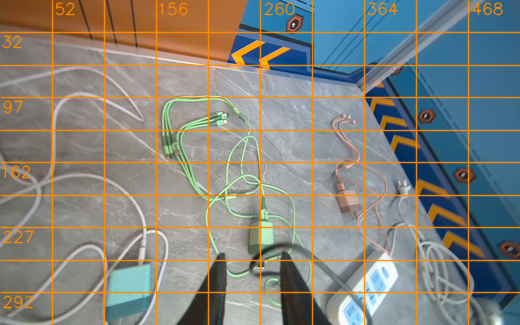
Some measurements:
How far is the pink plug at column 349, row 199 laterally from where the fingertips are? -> 21.4 cm to the right
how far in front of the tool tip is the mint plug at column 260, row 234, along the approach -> about 13.6 cm
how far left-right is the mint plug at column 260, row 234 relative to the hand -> 0.8 cm to the right
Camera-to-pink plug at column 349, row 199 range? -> about 41.0 cm
